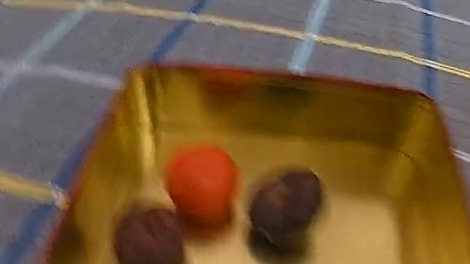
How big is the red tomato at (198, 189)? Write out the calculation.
Real size ≈ 4.0 cm
Edges: (193, 222), (207, 145)
Size in the image = √((207 − 193)² + (222 − 145)²) = 78 px
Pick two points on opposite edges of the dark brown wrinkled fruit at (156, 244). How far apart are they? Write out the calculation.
Real size ≈ 3.3 cm
Edges: (114, 247), (183, 243)
Size in the image = √((183 − 114)² + (247 − 243)²) = 69 px
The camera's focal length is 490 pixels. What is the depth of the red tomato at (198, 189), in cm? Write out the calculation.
Depth = focal length × real size / size in the image = 490 × 4.0 / 78 = 25.1 cm
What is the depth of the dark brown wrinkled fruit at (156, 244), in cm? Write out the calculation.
Depth = focal length × real size / size in the image = 490 × 3.3 / 69 = 23.4 cm
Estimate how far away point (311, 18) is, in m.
0.418
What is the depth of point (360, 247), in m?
0.252
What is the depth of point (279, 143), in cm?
29.9
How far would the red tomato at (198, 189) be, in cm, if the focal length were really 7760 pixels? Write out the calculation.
Depth = focal length × real size / size in the image = 7760 × 4.0 / 78 = 397.9 cm
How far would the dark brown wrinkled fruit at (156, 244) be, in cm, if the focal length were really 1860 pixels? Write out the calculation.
Depth = focal length × real size / size in the image = 1860 × 3.3 / 69 = 89.0 cm
